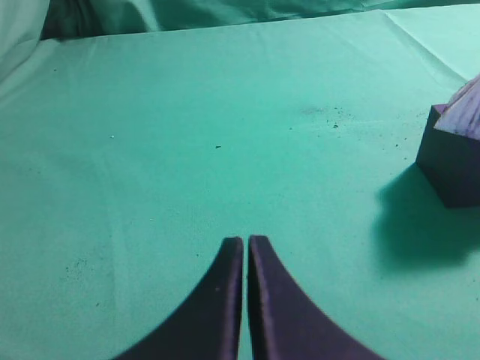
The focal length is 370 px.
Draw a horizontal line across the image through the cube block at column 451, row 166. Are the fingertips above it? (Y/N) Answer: N.
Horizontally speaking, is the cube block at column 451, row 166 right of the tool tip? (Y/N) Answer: Y.
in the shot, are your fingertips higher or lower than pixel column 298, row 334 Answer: Higher.
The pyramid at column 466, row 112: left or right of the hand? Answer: Right.
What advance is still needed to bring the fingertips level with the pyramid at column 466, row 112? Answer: 6.7 inches.
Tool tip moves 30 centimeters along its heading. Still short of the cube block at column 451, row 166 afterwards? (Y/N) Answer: N.
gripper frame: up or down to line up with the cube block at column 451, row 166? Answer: Down.
